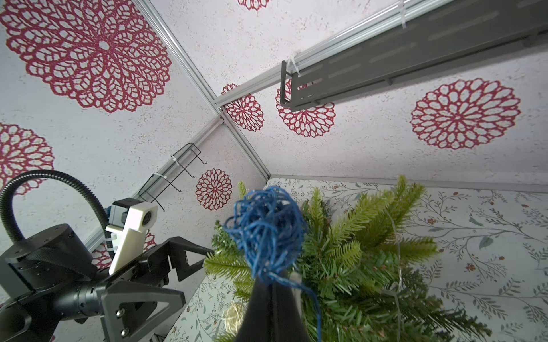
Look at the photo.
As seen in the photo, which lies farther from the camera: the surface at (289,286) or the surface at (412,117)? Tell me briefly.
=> The surface at (412,117).
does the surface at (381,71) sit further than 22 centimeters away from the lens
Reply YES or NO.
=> YES
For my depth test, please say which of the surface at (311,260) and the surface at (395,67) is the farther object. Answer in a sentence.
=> The surface at (395,67) is farther.
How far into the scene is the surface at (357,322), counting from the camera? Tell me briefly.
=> Roughly 17.7 centimeters from the viewpoint.
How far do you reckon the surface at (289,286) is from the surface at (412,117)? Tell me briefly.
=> Straight line: 55.1 centimeters.
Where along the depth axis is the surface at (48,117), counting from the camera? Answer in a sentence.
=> I'd estimate 51.1 centimeters.
